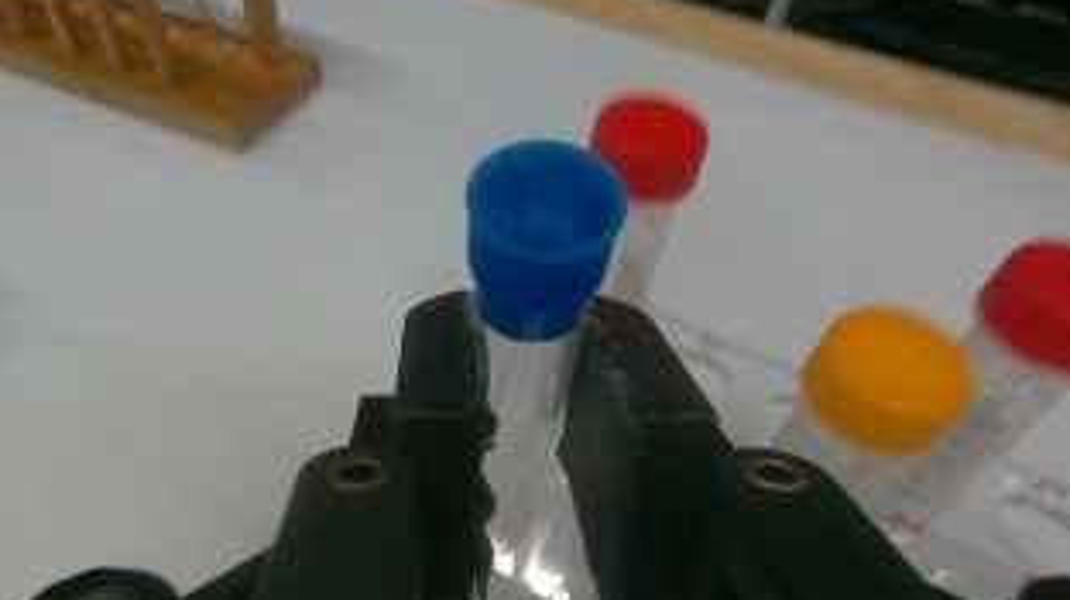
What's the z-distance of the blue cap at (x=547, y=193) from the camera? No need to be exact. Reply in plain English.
The blue cap at (x=547, y=193) has a depth from the camera of 7 cm.
